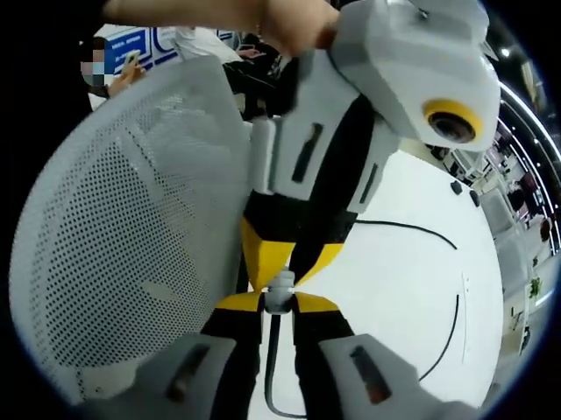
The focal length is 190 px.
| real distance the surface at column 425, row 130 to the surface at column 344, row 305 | 0.246 metres |
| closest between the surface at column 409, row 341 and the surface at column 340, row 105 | the surface at column 340, row 105 |
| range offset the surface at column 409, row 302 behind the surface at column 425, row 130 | 0.182 metres |
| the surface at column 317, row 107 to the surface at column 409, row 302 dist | 0.351 metres |
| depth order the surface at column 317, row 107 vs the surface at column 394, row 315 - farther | the surface at column 394, row 315 |
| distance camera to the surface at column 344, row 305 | 0.234 metres |
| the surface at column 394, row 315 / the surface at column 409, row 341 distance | 0.072 metres |
